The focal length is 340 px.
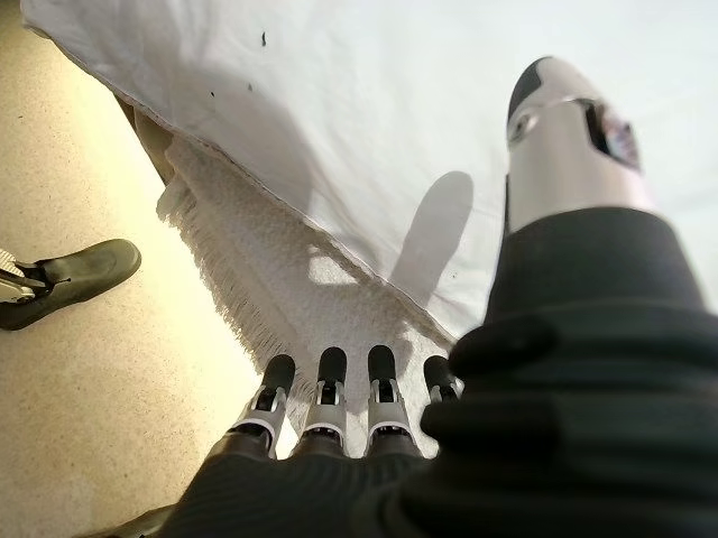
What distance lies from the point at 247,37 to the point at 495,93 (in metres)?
0.111

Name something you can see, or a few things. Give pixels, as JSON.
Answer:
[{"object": "white fringed blanket", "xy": [279, 280]}]

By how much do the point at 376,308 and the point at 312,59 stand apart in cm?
13.2

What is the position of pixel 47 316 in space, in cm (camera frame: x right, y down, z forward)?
(-41.2, 6.3, 46.4)

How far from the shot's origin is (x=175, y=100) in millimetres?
190

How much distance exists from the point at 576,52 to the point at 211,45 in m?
0.156

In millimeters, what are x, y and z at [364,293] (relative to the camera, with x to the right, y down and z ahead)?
(6, 14, 211)

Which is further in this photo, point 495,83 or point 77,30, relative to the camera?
point 77,30

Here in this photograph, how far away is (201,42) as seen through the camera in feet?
0.545

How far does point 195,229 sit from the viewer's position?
0.884ft

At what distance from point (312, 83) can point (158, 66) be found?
0.098 metres

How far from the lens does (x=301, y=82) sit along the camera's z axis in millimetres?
150

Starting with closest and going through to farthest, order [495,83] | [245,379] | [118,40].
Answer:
[495,83], [118,40], [245,379]

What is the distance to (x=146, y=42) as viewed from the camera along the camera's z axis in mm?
181

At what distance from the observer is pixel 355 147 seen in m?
0.147

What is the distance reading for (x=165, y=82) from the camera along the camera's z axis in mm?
189

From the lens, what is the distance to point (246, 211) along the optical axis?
0.239 meters

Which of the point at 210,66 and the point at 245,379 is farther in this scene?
the point at 245,379
